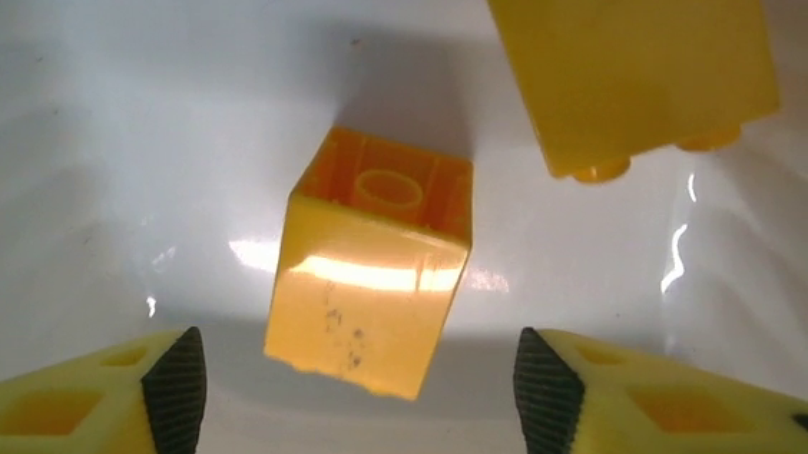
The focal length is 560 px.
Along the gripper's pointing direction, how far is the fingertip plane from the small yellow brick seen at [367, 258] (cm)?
0.6
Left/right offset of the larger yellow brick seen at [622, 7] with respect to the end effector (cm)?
3.5 right
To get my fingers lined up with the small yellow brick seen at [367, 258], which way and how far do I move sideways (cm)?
0.1 right
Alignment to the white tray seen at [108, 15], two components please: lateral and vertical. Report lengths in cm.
5.4 left, then 4.5 up
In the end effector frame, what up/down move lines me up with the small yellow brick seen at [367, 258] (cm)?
1.6 up
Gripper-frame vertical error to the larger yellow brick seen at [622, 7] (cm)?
5.6 up
